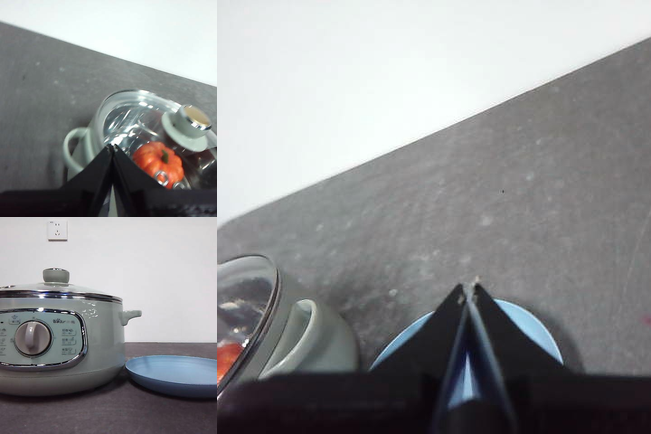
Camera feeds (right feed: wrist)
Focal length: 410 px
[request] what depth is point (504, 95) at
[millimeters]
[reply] roughly 757mm
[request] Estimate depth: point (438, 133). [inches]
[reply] roughly 31.8in
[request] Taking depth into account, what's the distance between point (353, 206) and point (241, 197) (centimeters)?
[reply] roughly 41.7cm
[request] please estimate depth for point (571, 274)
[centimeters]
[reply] roughly 37.9cm
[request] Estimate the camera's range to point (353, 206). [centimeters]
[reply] roughly 75.3cm
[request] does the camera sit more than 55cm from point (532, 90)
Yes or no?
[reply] yes
